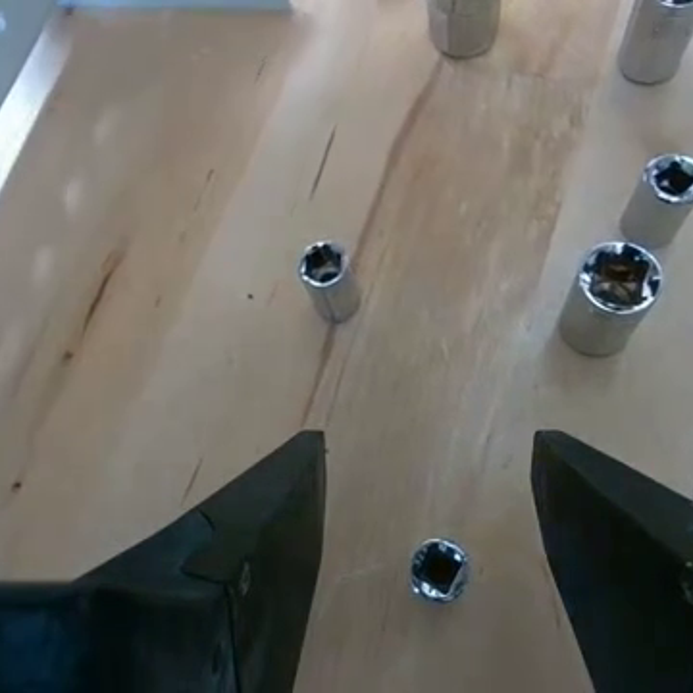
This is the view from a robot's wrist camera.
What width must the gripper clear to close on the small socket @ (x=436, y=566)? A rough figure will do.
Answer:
I'd estimate 10 mm.
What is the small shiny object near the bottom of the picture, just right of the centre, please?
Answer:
A metal socket
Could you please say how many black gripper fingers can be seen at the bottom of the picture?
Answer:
Two
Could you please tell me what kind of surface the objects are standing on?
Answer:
A light wooden surface
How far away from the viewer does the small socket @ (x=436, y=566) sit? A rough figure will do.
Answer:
116 mm.
